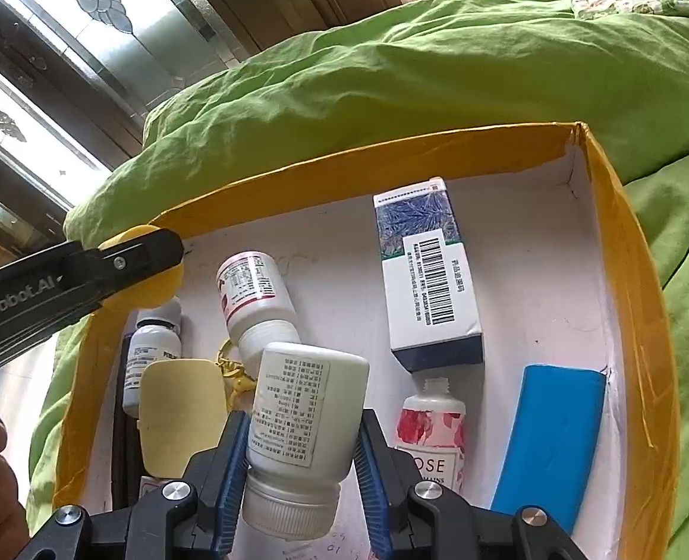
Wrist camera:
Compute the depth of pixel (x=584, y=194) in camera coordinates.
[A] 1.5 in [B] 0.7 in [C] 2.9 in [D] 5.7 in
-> [D]
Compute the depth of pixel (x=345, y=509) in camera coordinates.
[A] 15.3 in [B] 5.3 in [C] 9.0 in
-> [B]
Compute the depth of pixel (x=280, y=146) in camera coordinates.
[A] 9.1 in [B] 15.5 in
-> [A]
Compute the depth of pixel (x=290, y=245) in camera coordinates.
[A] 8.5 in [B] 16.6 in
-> [A]
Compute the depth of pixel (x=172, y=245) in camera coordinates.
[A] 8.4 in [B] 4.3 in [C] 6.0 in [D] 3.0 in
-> [C]
